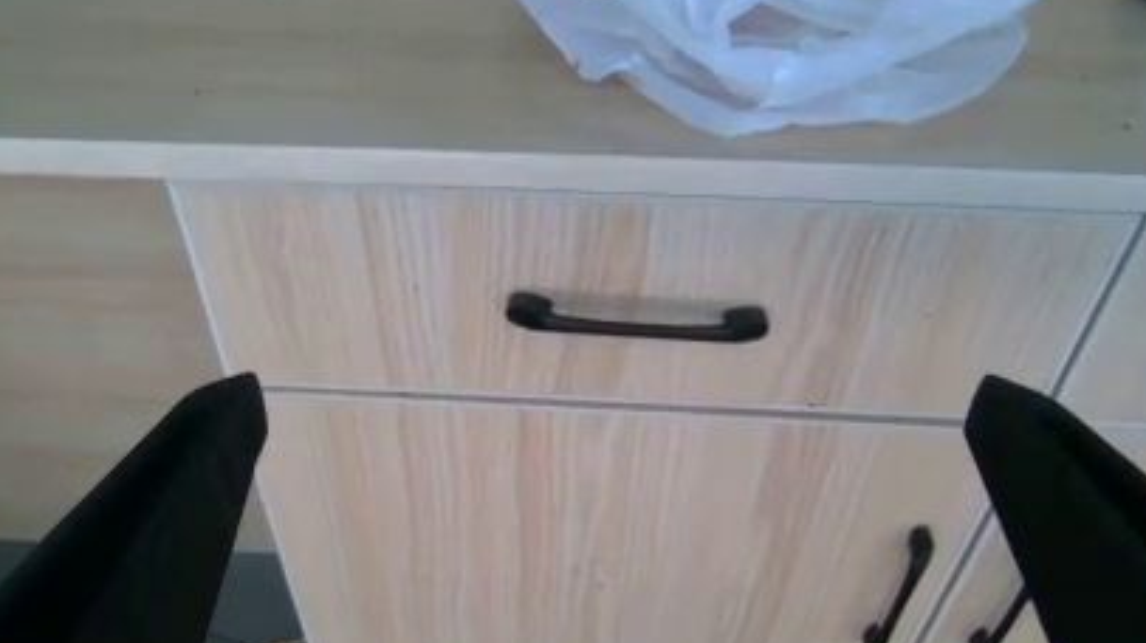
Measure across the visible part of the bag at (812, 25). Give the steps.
Physical size ≈ 22.0 cm
Opposite edges: (540, 25), (1023, 25)
Size in the image = 1023 - 540 = 483 px
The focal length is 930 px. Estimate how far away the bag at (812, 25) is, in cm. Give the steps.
Depth = focal length × physical size / size in the image = 930 × 22.0 / 483 = 42.4 cm
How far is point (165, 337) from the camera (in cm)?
112.2
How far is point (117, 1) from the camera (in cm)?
53.5
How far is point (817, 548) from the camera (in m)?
0.59
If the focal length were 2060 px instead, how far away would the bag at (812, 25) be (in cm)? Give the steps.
Depth = focal length × physical size / size in the image = 2060 × 22.0 / 483 = 93.8 cm
